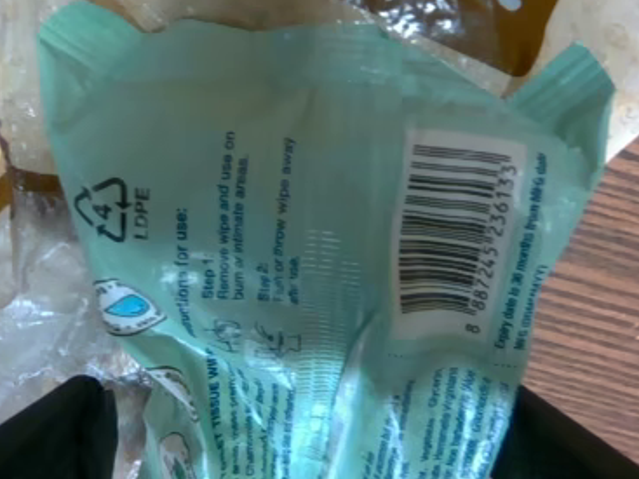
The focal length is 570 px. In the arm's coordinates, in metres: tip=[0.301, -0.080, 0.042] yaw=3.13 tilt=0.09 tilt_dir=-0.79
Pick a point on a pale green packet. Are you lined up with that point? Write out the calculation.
Pale green packet: pixel (328, 206)
Going straight down, the gripper lands at: (286, 408)
Gap right in the picture ~ 0.006 m
Gap up in the picture ~ 0.038 m
Picture right, in the arm's axes = (cos(yaw), sin(yaw)) = (cos(3.13), sin(3.13)) = (-1.000, 0.012)
Picture up, in the arm's axes = (-sin(yaw), cos(yaw)) = (-0.012, -1.000)
Move = gap right * picture right + gap up * picture up = 0.006 * (-1.000, 0.012) + 0.038 * (-0.012, -1.000) = (-0.006, -0.038) m
New position = tip + move = (0.301, -0.080) + (-0.006, -0.038) = (0.295, -0.118) m
Length of the move = sqrt((-0.006)**2 + (-0.038)**2) = 0.038 m
Lined up (within 0.02 m)? 0.038 >= 0.02, so no
